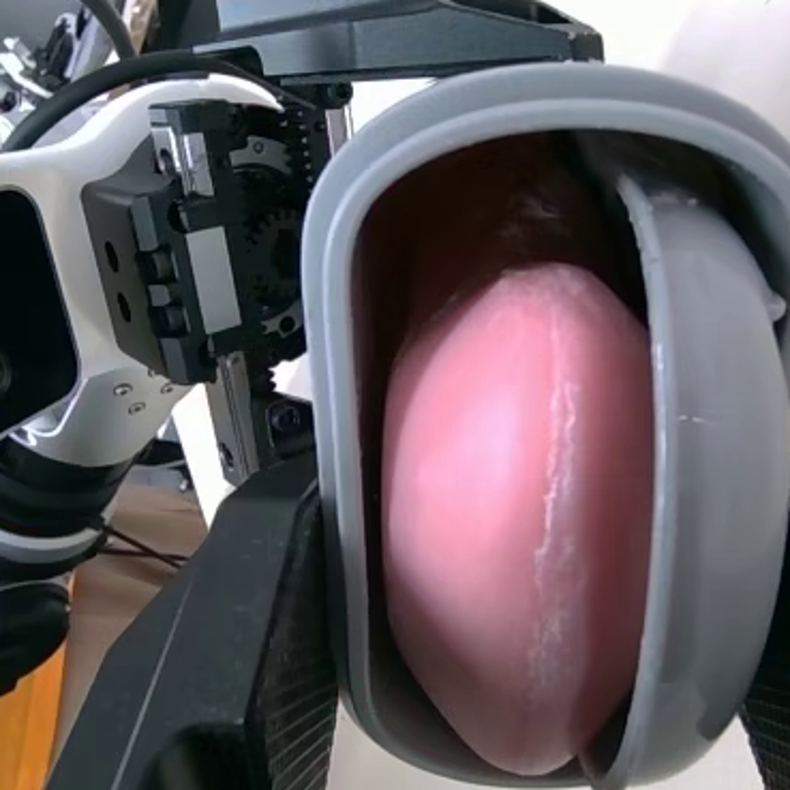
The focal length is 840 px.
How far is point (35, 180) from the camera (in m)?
0.15
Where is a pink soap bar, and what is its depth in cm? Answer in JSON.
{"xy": [517, 457], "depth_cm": 6.0}
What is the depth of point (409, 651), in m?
0.07
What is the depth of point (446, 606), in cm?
6.5
